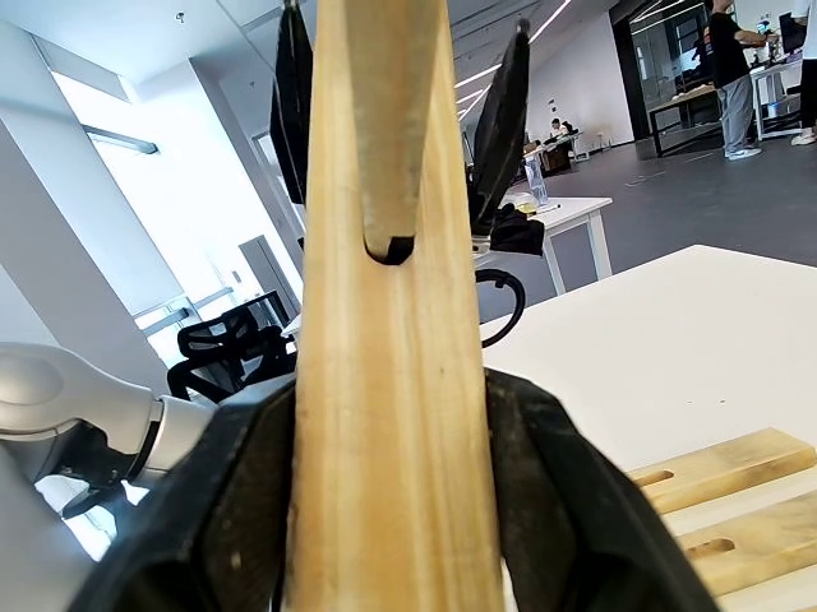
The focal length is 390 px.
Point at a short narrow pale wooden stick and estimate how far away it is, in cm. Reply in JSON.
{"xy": [396, 506], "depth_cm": 7.1}
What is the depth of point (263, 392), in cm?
7.8
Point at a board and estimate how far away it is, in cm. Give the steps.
Location: (738, 464)
Edge pixels: (716, 445), (732, 493)
Size in the image = sqrt((732 - 716)^2 + (493 - 445)^2) = 51 px
Real size ≈ 3.9 cm
Depth = focal length * real size / size in the image = 390 * 3.9 / 51 = 29.8 cm
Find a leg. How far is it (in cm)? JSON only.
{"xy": [594, 228], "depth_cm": 129.0}
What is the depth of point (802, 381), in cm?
35.8
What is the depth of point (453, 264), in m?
0.086
